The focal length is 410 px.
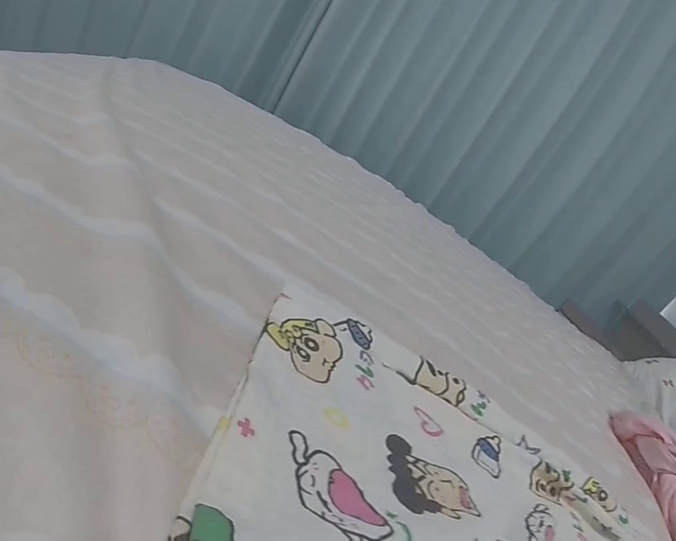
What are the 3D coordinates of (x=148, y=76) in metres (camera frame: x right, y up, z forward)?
(-0.348, 0.404, 0.759)

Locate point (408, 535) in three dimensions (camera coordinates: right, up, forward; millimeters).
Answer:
(32, -99, 140)

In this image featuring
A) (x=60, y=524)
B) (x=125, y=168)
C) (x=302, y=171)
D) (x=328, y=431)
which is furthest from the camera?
(x=302, y=171)

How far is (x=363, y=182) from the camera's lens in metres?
0.915

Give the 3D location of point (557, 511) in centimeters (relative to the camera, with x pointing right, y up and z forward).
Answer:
(15.7, -14.8, 23.9)

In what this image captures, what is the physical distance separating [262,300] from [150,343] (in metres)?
0.089

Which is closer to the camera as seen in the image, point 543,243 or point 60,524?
point 60,524

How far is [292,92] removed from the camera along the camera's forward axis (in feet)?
4.243

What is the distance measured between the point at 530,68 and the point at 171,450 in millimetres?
1513

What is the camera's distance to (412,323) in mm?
349

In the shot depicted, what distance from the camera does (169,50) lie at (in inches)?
47.86

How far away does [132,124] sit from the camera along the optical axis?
1.331 ft

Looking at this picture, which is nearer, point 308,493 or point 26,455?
point 26,455

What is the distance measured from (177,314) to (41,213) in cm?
9.5

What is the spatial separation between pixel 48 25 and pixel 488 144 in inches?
58.48

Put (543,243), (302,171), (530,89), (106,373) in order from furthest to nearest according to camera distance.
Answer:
(543,243), (530,89), (302,171), (106,373)

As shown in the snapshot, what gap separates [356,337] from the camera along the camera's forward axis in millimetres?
241

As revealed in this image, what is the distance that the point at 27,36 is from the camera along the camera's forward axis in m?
1.139

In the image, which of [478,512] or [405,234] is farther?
[405,234]

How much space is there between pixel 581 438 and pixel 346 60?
47.24 inches

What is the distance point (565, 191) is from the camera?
1419 mm

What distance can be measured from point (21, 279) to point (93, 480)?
93 millimetres

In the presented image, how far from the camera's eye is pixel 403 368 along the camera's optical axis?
0.245 metres
